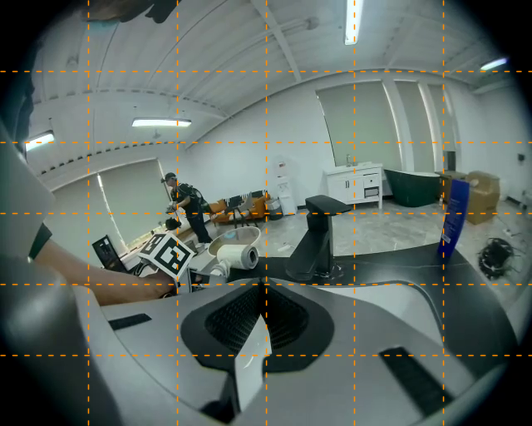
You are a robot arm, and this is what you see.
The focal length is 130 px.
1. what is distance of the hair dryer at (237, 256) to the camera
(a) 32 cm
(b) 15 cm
a
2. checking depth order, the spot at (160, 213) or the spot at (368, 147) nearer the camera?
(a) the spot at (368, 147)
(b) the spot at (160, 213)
a
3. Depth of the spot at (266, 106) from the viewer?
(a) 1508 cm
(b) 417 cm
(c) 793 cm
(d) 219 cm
d
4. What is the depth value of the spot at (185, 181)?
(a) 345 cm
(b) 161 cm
a
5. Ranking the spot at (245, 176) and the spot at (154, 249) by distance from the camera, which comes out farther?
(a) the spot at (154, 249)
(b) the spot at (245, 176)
b
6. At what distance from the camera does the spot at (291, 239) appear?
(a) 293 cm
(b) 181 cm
b
